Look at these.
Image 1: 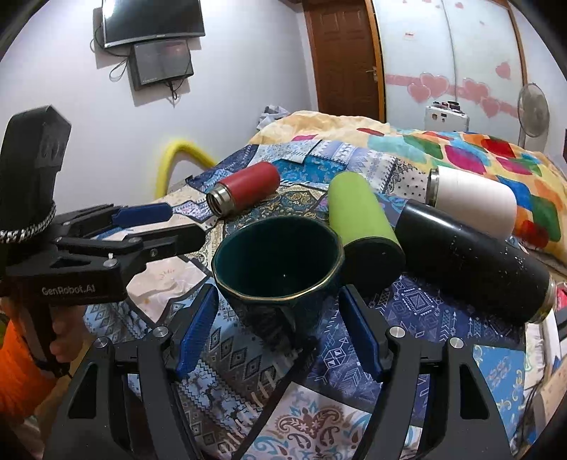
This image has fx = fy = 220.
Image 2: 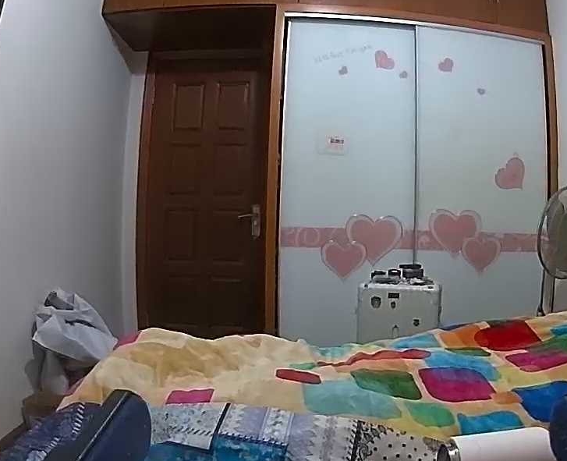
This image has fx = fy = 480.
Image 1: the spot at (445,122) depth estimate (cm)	110
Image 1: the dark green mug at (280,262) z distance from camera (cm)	16
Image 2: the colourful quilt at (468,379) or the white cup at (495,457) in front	white cup
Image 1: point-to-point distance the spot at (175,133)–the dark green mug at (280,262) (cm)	137
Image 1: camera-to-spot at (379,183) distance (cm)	49
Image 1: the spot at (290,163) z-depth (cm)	60
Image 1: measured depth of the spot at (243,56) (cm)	138
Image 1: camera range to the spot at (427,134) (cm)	64
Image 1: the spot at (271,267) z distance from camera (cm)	16
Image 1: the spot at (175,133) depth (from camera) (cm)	117
